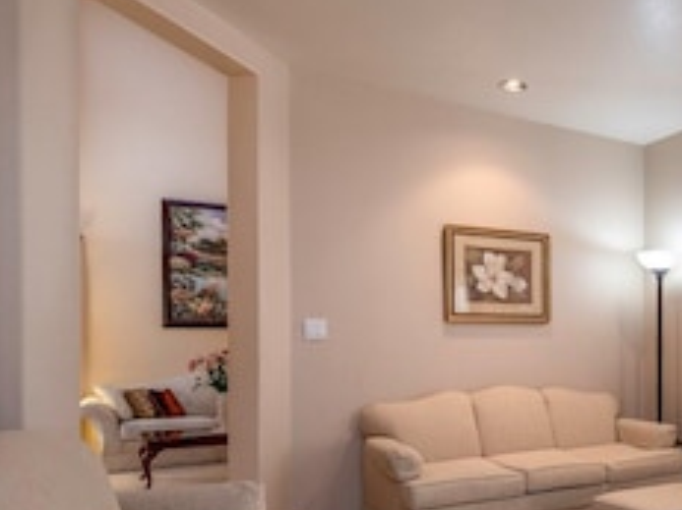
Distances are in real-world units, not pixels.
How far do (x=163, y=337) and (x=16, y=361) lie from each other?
501 cm

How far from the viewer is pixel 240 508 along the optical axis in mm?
2732

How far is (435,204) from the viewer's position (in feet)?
15.2

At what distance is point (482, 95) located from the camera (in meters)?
4.54

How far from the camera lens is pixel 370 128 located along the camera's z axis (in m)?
4.57

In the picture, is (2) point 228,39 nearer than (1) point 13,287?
No

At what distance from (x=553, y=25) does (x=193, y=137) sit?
208 inches

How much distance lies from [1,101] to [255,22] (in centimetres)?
136

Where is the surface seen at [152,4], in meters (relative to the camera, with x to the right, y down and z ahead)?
(-0.69, -1.03, 3.61)

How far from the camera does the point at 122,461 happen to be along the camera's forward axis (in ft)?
23.6

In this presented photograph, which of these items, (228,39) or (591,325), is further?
(591,325)

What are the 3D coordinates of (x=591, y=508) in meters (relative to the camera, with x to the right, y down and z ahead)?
(1.31, 1.35, 3.26)

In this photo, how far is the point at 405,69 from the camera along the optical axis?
4.26 meters

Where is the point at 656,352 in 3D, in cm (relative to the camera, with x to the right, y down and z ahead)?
(236, 70, 465)

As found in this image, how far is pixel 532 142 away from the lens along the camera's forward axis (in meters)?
4.87

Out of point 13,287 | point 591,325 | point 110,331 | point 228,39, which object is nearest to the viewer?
point 13,287

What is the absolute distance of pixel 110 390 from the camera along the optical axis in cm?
717

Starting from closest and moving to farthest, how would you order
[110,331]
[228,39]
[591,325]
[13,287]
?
[13,287] < [228,39] < [591,325] < [110,331]

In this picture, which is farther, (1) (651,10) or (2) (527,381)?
(2) (527,381)

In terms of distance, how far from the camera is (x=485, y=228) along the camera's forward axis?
4658 mm

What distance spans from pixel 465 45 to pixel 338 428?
2.32m

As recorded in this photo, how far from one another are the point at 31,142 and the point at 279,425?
1.84m

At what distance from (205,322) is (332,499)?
399 cm
